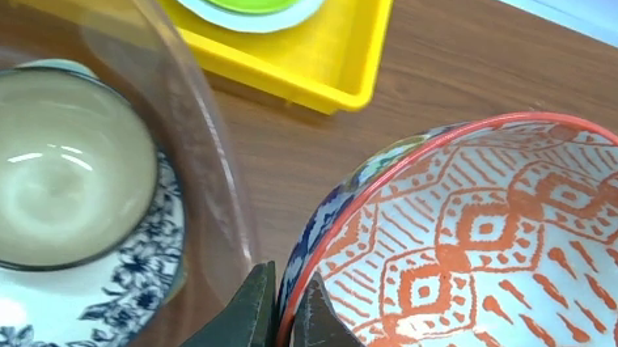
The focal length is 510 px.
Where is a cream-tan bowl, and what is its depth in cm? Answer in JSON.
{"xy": [37, 160], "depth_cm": 34.3}
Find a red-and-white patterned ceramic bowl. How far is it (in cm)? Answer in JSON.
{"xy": [499, 263], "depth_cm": 17.8}
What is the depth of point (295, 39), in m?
0.514
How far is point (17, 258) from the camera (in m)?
0.292
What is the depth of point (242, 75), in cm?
46.5
